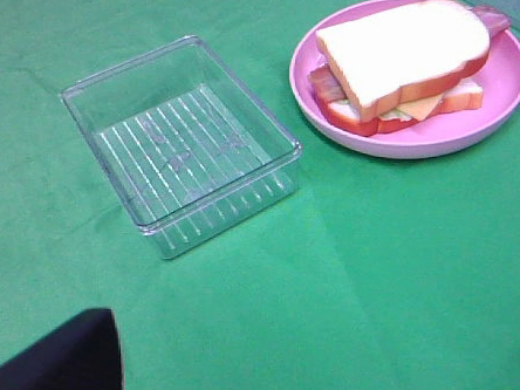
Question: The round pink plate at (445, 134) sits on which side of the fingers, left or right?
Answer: right

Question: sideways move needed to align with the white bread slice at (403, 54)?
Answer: right by 0.08 m

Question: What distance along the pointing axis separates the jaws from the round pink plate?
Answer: 0.38 m

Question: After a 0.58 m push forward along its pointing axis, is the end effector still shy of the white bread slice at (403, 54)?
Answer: nope

